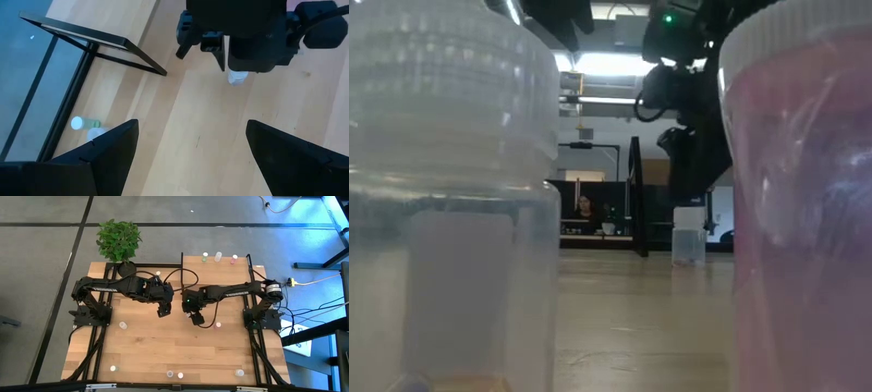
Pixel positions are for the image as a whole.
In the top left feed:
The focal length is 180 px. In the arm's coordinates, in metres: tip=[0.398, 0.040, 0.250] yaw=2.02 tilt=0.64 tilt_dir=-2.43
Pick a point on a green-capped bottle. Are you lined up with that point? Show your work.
Green-capped bottle: pixel (86, 123)
Spot straight below the gripper: (205, 142)
Offset right in the image ≈ -0.245 m
Offset up in the image ≈ 0.038 m
Image right, in the arm's axes = (cos(yaw), sin(yaw)) = (cos(2.02), sin(2.02)) = (-0.434, 0.901)
Image up, in the arm's axes = (-sin(yaw), cos(yaw)) = (-0.901, -0.434)
Move = offset right × image right + offset up × image up = -0.245 × (-0.434, 0.901) + 0.038 × (-0.901, -0.434) = (0.072, -0.237) m
New position = tip + move = (0.398, 0.040) + (0.072, -0.237) = (0.470, -0.197) m
Distance to move = √(0.072² + (-0.237)²) = 0.248 m
Lined up (within 0.02 m)? 0.248 ≥ 0.02, so no
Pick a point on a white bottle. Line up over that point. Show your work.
White bottle: pixel (237, 78)
Spot straight below the gripper: (205, 142)
Offset right in the image ≈ 0.063 m
Offset up in the image ≈ 0.110 m
Image right, in the arm's axes = (cos(yaw), sin(yaw)) = (cos(2.02), sin(2.02)) = (-0.434, 0.901)
Image up, in the arm's axes = (-sin(yaw), cos(yaw)) = (-0.901, -0.434)
Move = offset right × image right + offset up × image up = 0.063 × (-0.434, 0.901) + 0.110 × (-0.901, -0.434) = (-0.126, 0.009) m
New position = tip + move = (0.398, 0.040) + (-0.126, 0.009) = (0.272, 0.049) m
Distance to move = √((-0.126)² + 0.009²) = 0.126 m
Lined up to begin with (within 0.02 m)? 0.126 ≥ 0.02, so no
